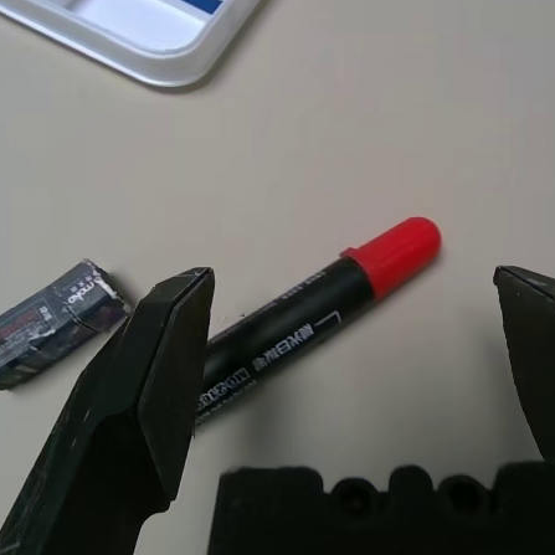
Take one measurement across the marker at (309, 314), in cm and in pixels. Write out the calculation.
True size ~ 1.9 cm
Edge pixels: (292, 289), (326, 339)
Size in the image = sqrt((326 - 292)**2 + (339 - 289)**2) = 60 px
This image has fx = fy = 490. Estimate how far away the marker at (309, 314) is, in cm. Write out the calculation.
Depth = focal length * true size / size in the image = 490 * 1.9 / 60 = 15.5 cm
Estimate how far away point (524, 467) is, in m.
0.061
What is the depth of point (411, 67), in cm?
19.8
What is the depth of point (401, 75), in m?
0.197
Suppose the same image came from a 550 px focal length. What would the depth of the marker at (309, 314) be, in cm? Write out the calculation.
Depth = focal length * true size / size in the image = 550 * 1.9 / 60 = 17.4 cm
